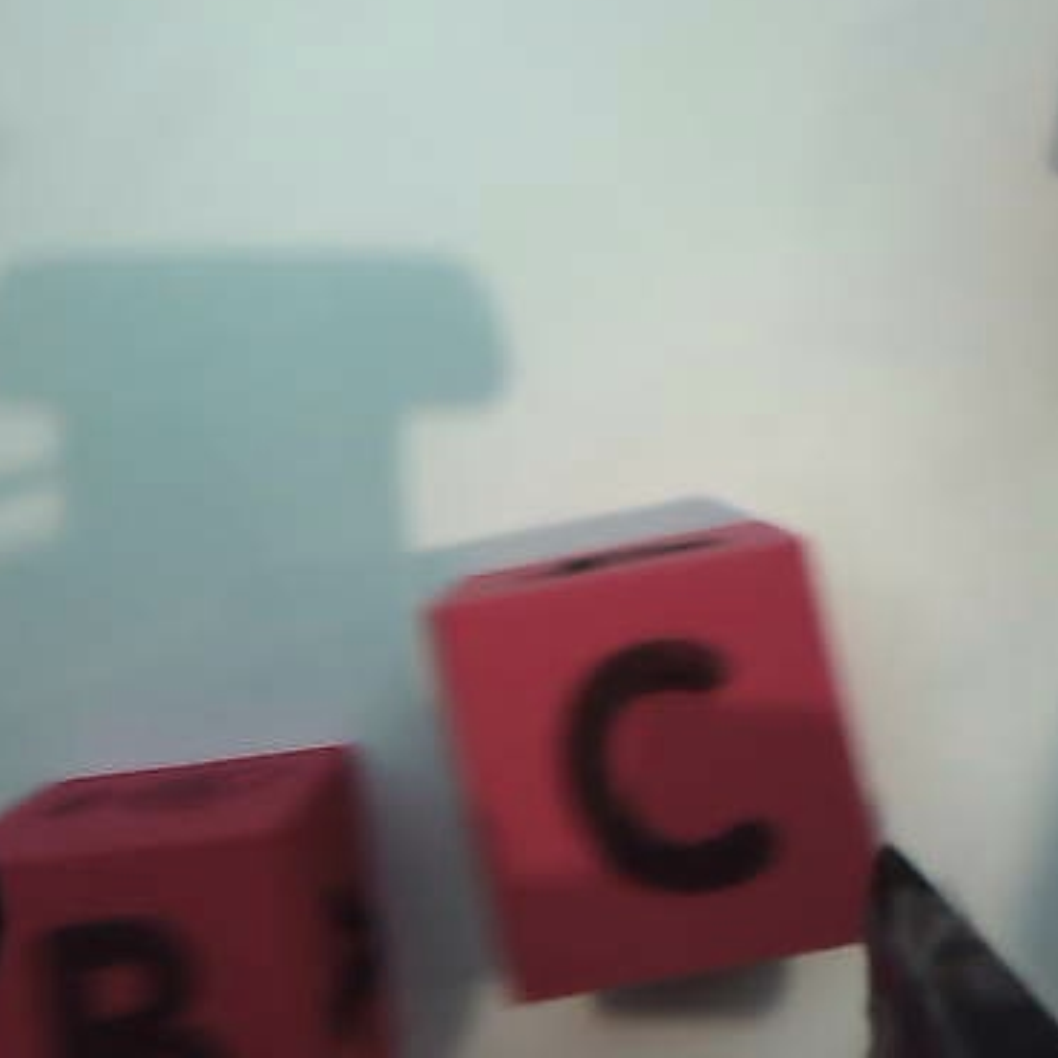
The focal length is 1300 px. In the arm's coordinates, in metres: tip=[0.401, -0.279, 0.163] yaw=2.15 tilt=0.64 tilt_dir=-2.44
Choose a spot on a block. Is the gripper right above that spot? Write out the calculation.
Block: pixel (645, 720)
Going straight down, the gripper lands at: (527, 744)
Error right in the picture ≈ 0.015 m
Error up in the picture ≈ 0.003 m
Picture right, in the arm's axes = (cos(yaw), sin(yaw)) = (cos(2.15), sin(2.15)) = (-0.547, 0.837)
Picture up, in the arm's axes = (-sin(yaw), cos(yaw)) = (-0.837, -0.547)
Move = error right * picture right + error up * picture up = 0.015 * (-0.547, 0.837) + 0.003 * (-0.837, -0.547) = (-0.011, 0.011) m
New position = tip + move = (0.401, -0.279) + (-0.011, 0.011) = (0.390, -0.268) m
Length of the move = sqrt((-0.011)^2 + 0.011^2) = 0.016 m
Lined up (within 0.02 m)? 0.016 < 0.02, so yes
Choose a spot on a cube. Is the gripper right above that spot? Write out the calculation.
Cube: pixel (185, 901)
Going straight down, the gripper lands at: (527, 744)
Error right in the picture ≈ -0.044 m
Error up in the picture ≈ -0.021 m
Picture right, in the arm's axes = (cos(yaw), sin(yaw)) = (cos(2.15), sin(2.15)) = (-0.547, 0.837)
Picture up, in the arm's axes = (-sin(yaw), cos(yaw)) = (-0.837, -0.547)
Move = error right * picture right + error up * picture up = -0.044 * (-0.547, 0.837) + (-0.021) * (-0.837, -0.547) = (0.042, -0.025) m
New position = tip + move = (0.401, -0.279) + (0.042, -0.025) = (0.443, -0.304) m
Length of the move = sqrt(0.042^2 + (-0.025)^2) = 0.049 m
Lined up (within 0.02 m)? 0.049 >= 0.02, so no
